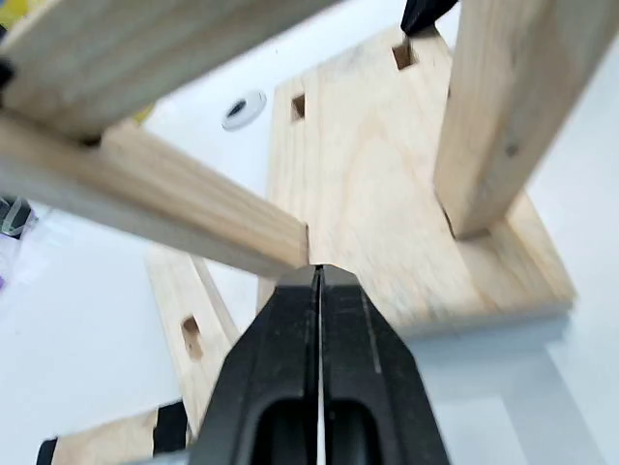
What depth does the camera see the surface at [399, 129] at? Round it. Write numbers in words.
Answer:
seventeen centimetres
What depth does the camera see the surface at [229, 136] at? Round it. Write numbers in words.
Answer:
thirty-one centimetres
What depth does the camera see the surface at [592, 266] at? Round it. Write numbers in words.
Answer:
twelve centimetres
What depth does the camera see the surface at [557, 33] at? Round it. Write numbers in words.
Answer:
six centimetres
What depth does the camera see the surface at [15, 438] at? Round it. Write numbers in words.
Answer:
twenty-three centimetres
What depth does the camera see the surface at [573, 377] at? Round it. Write numbers in words.
Answer:
eleven centimetres
depth from camera for the surface at [320, 231]
Round it. Write numbers in words.
Answer:
sixteen centimetres
If you measured straight from the surface at [15, 438] to the surface at [573, 377] with a ruler, what would you get? Round it. Write numbers in words.
Answer:
thirty-eight centimetres
